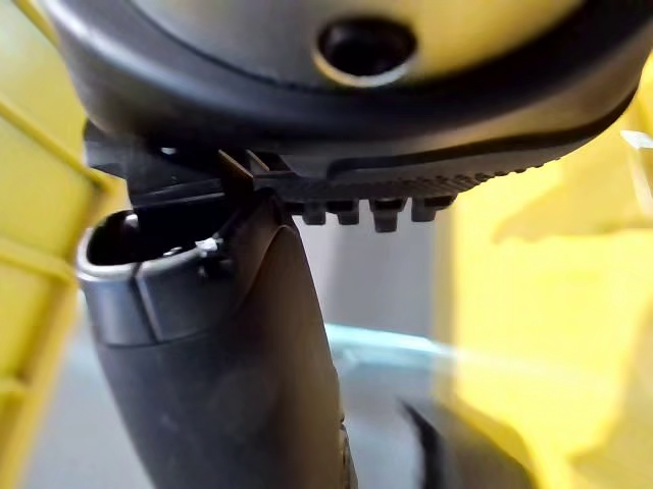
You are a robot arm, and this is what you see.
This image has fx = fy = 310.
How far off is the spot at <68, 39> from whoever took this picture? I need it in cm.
5 cm

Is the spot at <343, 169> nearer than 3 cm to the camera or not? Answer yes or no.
no

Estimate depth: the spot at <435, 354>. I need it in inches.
7 in

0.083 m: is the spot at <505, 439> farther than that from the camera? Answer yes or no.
yes

